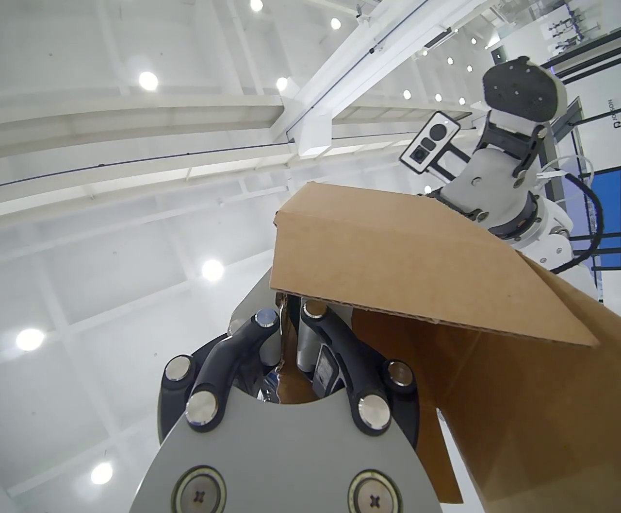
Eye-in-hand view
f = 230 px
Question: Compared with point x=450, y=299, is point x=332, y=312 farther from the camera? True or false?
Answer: true

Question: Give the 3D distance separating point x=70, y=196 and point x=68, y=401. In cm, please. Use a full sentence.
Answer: The Euclidean distance from point x=70, y=196 to point x=68, y=401 measures 247 cm.

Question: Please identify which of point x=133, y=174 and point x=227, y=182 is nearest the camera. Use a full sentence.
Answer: Between point x=133, y=174 and point x=227, y=182, the lens is nearest to point x=133, y=174.

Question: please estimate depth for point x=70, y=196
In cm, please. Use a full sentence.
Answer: Relative to the camera, point x=70, y=196 sits at a depth of 266 cm.

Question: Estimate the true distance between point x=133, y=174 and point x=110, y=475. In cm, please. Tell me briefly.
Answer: Straight-line distance, point x=133, y=174 to point x=110, y=475: 376 cm.

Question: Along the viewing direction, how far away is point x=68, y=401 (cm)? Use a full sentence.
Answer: From where the picture was taken, point x=68, y=401 is about 258 cm away.

